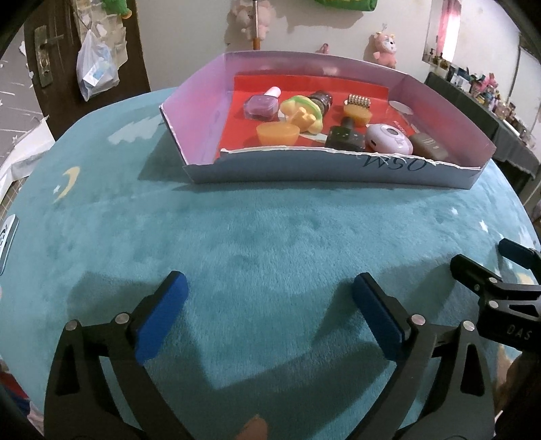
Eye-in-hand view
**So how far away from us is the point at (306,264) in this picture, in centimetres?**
It's roughly 12.0 cm from the lens.

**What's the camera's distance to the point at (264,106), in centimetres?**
21.1 cm or so.

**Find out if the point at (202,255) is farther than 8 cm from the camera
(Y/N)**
Y

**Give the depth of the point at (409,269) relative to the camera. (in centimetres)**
I'd say 11.4 cm.

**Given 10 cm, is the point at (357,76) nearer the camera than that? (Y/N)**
N

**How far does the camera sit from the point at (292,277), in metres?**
Depth: 0.115 m.

